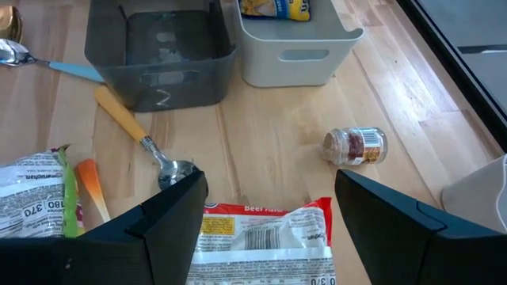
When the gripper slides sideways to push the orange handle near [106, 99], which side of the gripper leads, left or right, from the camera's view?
left
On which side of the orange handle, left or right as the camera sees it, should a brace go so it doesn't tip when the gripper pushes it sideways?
left
